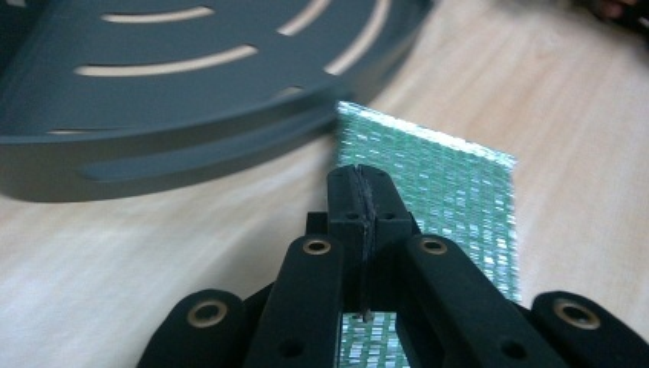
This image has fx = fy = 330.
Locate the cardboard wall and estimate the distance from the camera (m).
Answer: no cardboard wall in view
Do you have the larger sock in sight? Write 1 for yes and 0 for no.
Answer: 0
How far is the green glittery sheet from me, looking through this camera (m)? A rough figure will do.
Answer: 0.16
